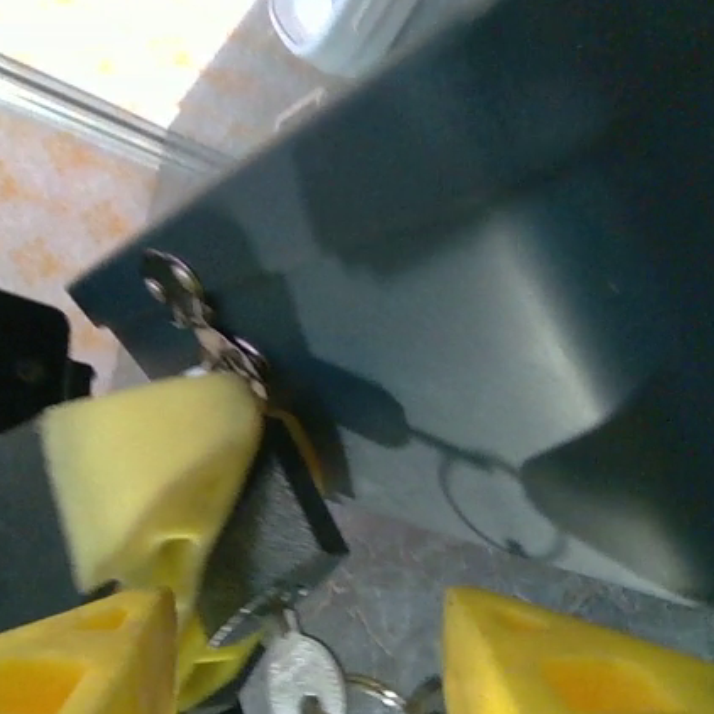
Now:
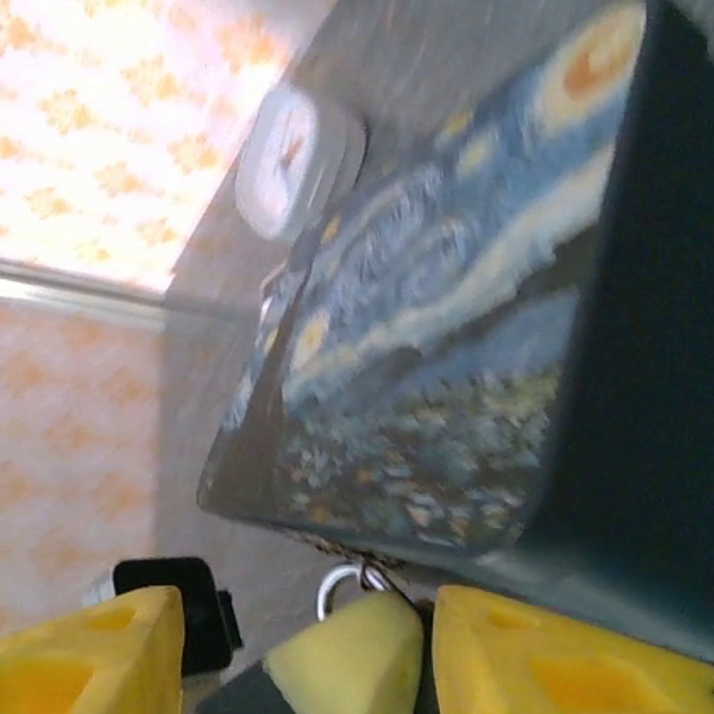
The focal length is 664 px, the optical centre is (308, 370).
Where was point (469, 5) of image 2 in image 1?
out of view
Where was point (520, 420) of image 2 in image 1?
moved
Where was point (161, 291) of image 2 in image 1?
[163, 125]
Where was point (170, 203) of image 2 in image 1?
[190, 17]
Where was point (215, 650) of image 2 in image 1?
moved
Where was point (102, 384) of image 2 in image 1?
[83, 215]
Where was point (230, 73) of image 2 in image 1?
out of view
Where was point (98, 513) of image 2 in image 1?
hidden
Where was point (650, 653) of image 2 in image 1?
on the gripper
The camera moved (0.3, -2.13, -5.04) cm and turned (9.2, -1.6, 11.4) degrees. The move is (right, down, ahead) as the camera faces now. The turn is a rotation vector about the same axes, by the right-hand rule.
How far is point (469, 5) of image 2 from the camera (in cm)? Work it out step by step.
In image 1: out of view, so can't triangulate
Depth by eye ≈ 32.6 cm
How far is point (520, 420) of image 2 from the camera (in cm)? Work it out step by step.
In image 1: it moved, so can't triangulate
Depth by eye ≈ 11.6 cm
